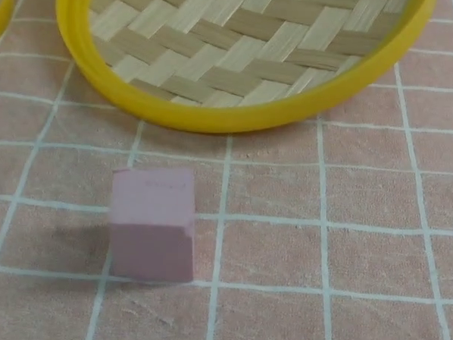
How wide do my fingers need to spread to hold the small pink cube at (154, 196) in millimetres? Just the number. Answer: 34
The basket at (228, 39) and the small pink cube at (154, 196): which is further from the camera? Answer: basket
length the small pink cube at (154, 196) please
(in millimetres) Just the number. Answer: 48
